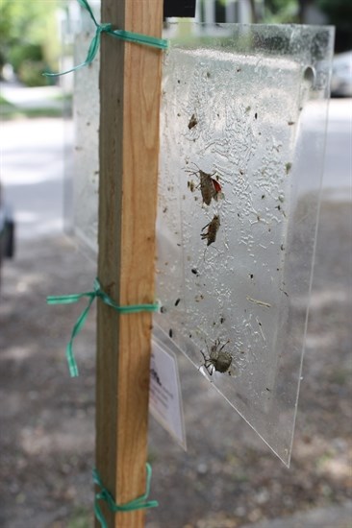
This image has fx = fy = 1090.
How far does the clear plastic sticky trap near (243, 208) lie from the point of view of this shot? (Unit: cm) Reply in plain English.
The clear plastic sticky trap near (243, 208) is at a depth of 44.6cm.
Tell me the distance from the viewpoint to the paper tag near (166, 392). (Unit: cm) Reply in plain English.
The distance between the camera and the paper tag near (166, 392) comes out to 53.0cm.
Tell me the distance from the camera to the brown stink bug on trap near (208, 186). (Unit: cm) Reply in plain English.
The brown stink bug on trap near (208, 186) lies at roughly 46.5cm from the camera.
